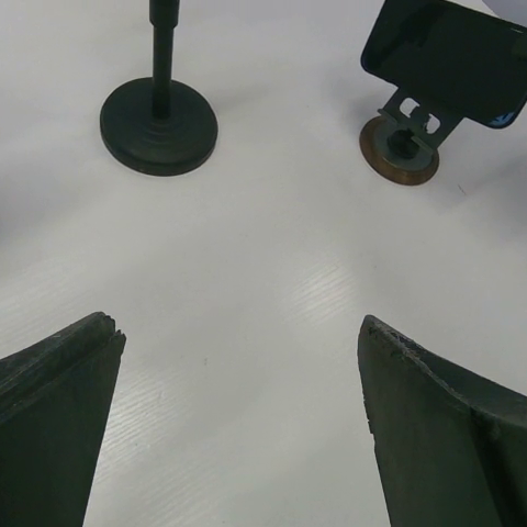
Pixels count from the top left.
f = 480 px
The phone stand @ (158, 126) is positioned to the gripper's left.
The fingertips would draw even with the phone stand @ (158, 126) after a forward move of 302 mm.
